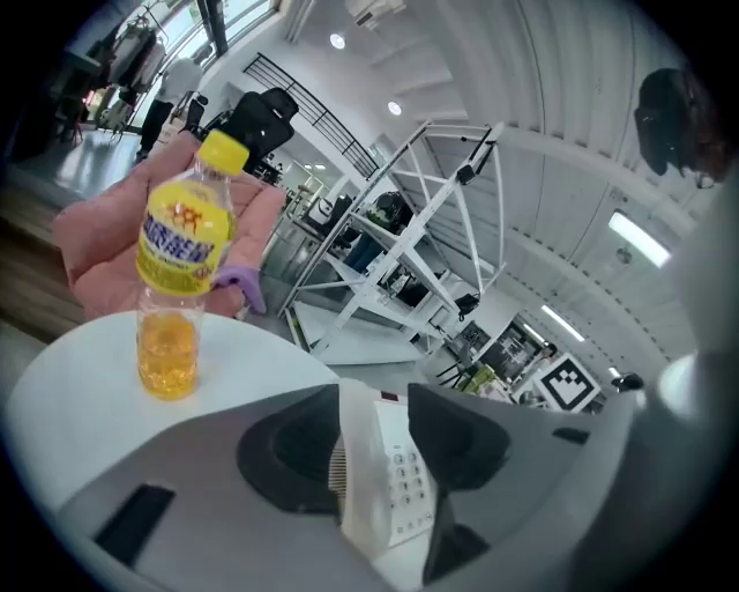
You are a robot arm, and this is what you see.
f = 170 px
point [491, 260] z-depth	207cm
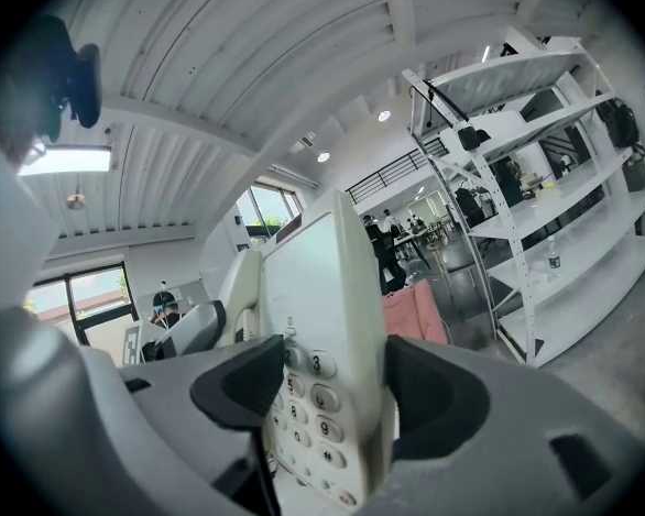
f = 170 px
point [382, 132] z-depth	530cm
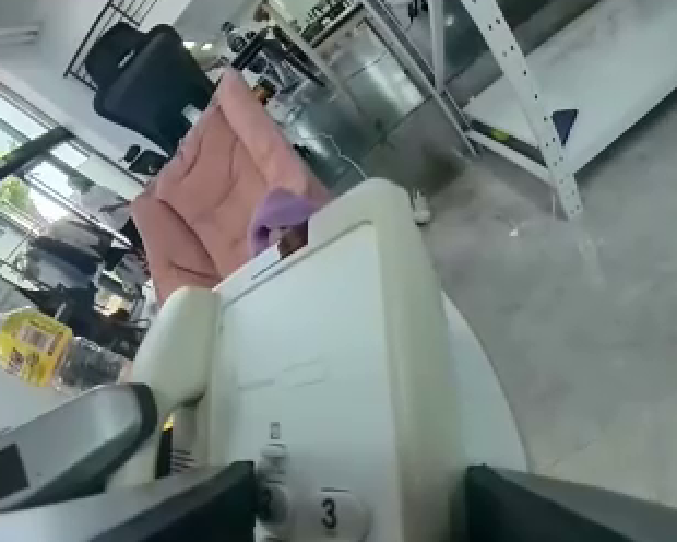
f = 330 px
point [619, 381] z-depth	53cm
